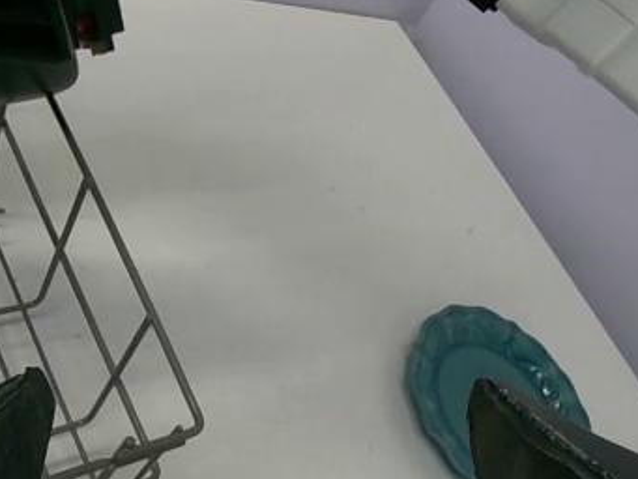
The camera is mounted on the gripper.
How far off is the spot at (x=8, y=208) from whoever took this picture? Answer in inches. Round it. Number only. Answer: 22
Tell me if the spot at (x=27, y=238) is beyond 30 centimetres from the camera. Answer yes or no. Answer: Yes
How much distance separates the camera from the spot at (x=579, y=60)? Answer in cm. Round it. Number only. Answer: 31
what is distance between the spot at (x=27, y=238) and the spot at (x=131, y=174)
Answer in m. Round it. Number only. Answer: 0.12
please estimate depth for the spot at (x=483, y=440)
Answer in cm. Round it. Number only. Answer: 14
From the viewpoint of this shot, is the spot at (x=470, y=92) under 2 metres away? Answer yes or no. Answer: Yes
